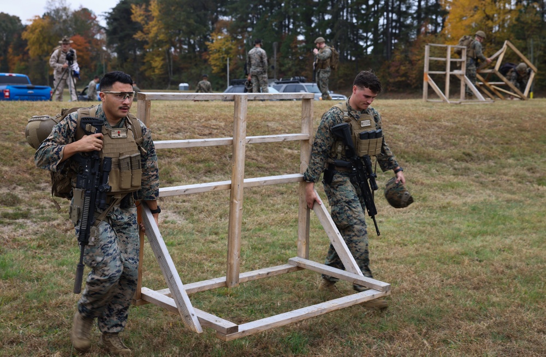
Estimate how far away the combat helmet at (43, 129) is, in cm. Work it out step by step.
Edge pixels: (54, 116), (31, 147)
Actual span: about 26.2 cm
Apparent span = sqrt((54 - 31)^2 + (147 - 116)^2) = 39 px
Focal length: about 570 px
Depth = focal length * actual span / apparent span = 570 * 26.2 / 39 = 382.9 cm
